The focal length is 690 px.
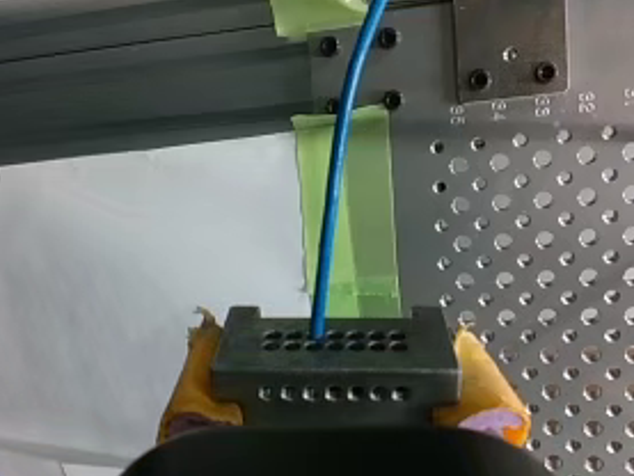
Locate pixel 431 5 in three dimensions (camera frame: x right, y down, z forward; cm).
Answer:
(5.5, -11.2, 33.8)

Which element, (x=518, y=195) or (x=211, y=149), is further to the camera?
(x=211, y=149)

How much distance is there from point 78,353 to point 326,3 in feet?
0.846

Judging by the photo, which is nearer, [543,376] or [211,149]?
[543,376]

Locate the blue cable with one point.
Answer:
(333,200)

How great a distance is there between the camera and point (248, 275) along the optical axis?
389 millimetres

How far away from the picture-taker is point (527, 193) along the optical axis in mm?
342

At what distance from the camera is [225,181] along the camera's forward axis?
38.2 cm

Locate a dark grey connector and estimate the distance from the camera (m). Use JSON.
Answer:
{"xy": [335, 351], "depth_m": 0.120}

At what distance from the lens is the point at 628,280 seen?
340mm

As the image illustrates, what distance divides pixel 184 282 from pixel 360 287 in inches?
4.12

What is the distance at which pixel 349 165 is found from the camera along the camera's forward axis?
0.362 meters

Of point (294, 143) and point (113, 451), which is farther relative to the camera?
point (113, 451)

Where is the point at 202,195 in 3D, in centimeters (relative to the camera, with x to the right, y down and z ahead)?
(-6.4, -2.4, 38.7)

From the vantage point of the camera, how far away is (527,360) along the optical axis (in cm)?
35.6

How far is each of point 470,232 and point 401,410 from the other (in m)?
0.247

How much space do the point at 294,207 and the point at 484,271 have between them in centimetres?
10.6

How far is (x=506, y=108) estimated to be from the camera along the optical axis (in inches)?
13.27

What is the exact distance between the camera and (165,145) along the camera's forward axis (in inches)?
15.39
